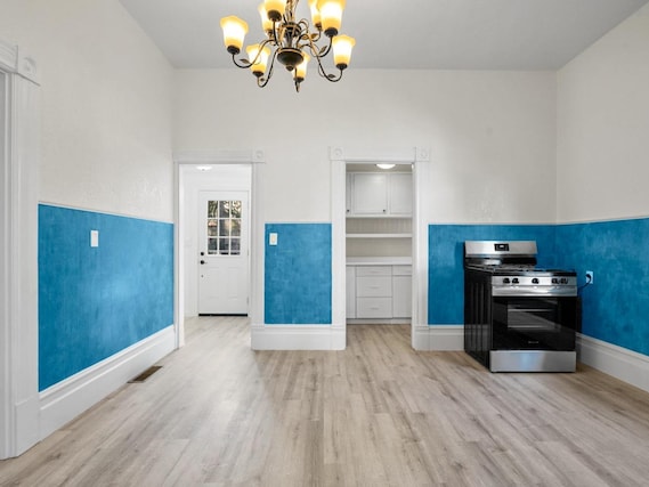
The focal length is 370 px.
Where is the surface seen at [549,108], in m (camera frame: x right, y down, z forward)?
(2.41, -1.44, 3.94)

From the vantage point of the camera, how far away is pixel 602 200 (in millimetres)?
3269

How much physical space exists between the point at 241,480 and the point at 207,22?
3322 millimetres

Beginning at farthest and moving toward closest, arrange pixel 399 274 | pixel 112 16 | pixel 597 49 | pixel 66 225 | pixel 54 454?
pixel 399 274
pixel 597 49
pixel 112 16
pixel 66 225
pixel 54 454

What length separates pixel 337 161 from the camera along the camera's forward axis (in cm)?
390

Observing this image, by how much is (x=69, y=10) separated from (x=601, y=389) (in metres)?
4.54

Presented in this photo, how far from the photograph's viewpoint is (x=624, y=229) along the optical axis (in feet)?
9.89

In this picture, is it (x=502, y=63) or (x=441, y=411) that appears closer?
(x=441, y=411)

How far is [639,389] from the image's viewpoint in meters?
2.79

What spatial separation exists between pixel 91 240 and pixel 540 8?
12.4ft

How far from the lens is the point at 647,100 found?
2797mm

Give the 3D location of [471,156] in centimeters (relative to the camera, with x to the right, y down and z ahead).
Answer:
(157, -92, 393)

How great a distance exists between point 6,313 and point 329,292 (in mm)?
2616

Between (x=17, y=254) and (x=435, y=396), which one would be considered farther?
(x=435, y=396)

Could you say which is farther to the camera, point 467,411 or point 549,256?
point 549,256

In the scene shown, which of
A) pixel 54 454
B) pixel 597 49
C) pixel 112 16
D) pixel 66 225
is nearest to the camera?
pixel 54 454

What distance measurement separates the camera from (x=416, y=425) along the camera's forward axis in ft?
7.29

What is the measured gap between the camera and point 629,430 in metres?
2.16

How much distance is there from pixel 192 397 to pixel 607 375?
3368mm

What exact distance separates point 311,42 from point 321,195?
190 centimetres

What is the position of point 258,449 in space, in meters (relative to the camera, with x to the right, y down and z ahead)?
(-0.35, 1.09, 1.96)

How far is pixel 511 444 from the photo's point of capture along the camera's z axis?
79.2 inches

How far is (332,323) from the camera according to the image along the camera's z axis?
391 centimetres
